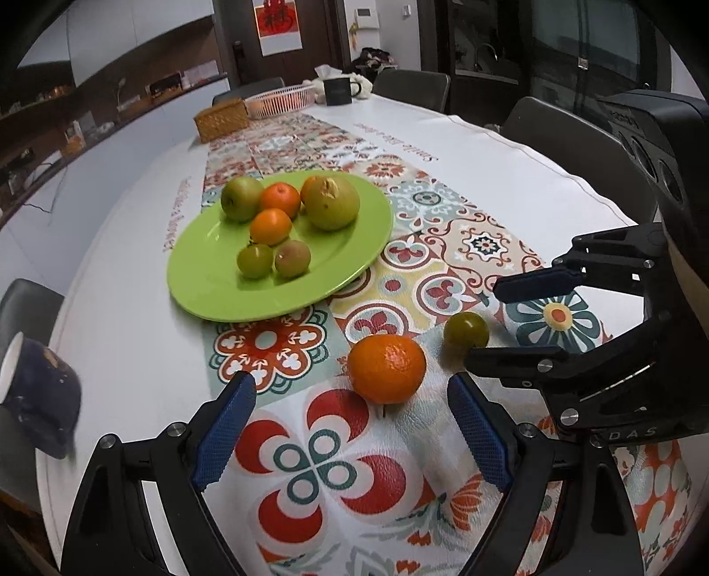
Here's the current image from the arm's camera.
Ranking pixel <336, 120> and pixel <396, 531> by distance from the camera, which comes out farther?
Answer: pixel <336, 120>
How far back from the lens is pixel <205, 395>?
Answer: 15.5cm
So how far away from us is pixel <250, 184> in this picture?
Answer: 24.3cm
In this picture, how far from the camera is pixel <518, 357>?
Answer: 10.2cm
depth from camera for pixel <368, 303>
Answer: 19.1cm
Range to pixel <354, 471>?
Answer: 12.2cm
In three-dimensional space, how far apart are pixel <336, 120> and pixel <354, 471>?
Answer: 67.4cm
